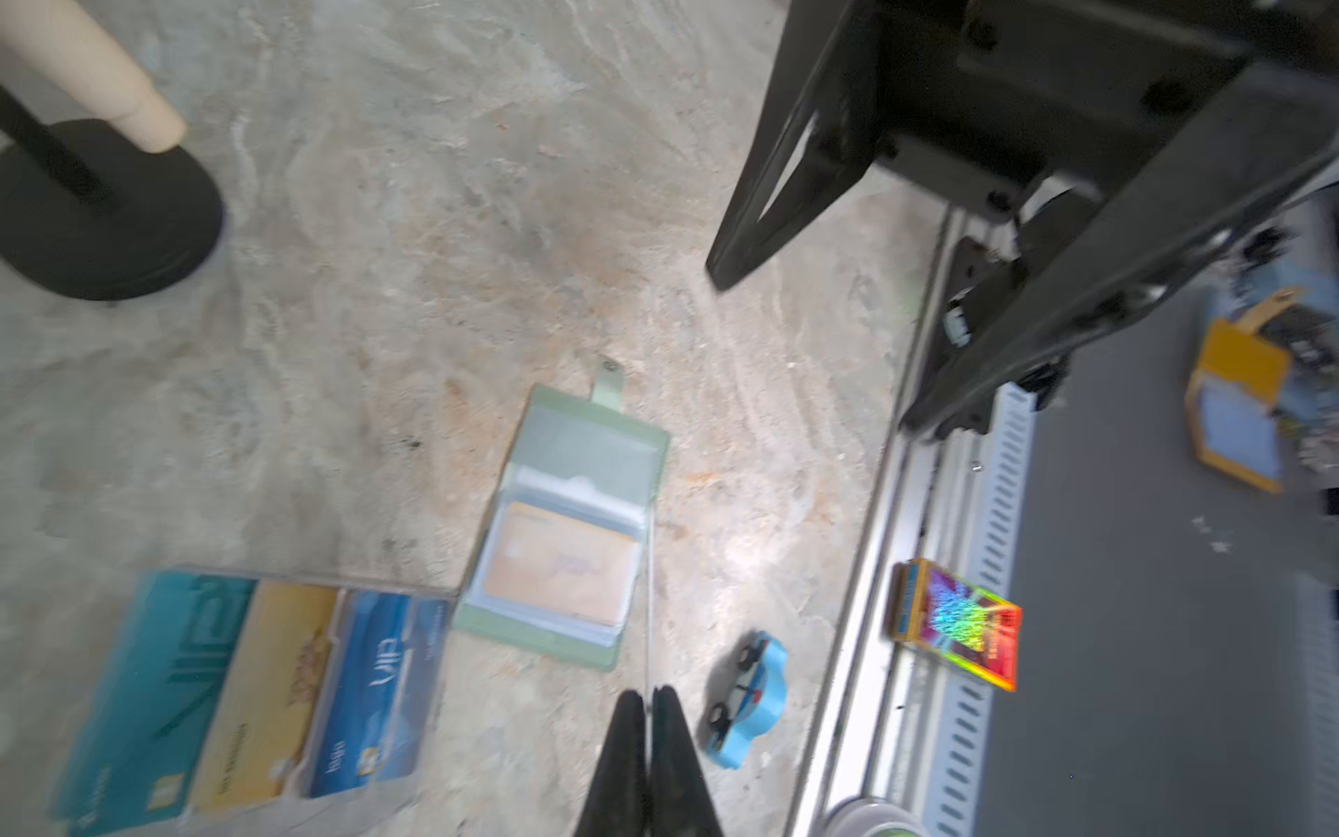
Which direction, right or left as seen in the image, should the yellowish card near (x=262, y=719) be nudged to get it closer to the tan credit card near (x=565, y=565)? Right.
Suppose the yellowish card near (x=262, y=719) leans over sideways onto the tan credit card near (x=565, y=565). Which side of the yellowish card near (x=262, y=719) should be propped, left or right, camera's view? Right.
